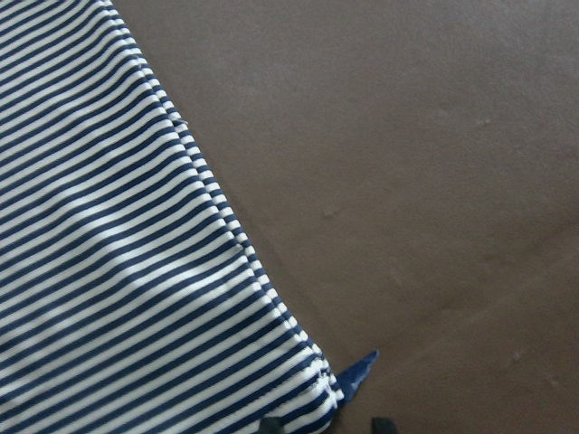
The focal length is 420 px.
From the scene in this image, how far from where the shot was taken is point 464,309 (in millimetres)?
155

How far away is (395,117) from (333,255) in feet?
0.207

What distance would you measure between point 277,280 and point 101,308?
0.227 feet

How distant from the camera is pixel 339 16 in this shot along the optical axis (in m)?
0.187

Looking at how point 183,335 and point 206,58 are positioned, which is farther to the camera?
point 206,58

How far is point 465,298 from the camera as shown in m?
0.156

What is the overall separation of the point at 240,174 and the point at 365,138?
5.4 cm

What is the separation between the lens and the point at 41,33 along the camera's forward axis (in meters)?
0.198

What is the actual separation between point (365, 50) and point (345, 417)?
148 mm

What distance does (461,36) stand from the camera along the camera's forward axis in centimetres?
18.0

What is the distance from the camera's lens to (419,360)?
152 millimetres

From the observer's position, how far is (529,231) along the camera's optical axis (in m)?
0.159

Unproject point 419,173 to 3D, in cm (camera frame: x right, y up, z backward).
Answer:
(5.2, 1.7, -16.8)

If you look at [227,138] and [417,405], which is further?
[227,138]

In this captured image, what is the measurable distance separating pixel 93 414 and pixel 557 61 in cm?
23.0

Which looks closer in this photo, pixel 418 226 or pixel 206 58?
pixel 418 226

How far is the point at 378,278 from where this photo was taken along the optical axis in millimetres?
160

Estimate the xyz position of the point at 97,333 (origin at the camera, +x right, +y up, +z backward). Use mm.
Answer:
(-74, -45, -161)

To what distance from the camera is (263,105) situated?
0.591ft

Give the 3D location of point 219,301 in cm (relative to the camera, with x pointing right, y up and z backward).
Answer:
(-2.7, -3.2, -15.6)

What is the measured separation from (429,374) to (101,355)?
0.122 metres
